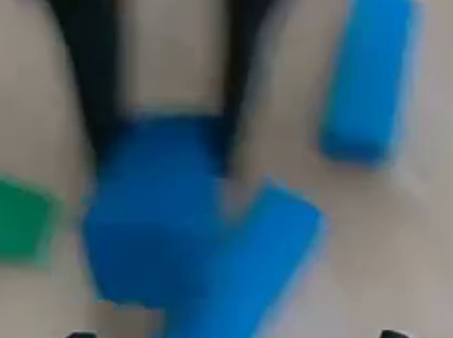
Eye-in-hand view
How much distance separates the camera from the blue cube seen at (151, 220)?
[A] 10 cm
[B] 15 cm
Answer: [B]
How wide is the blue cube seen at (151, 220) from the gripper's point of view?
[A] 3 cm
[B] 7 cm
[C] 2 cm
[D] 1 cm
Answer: [A]
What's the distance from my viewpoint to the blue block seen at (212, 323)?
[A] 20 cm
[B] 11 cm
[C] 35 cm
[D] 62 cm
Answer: [A]
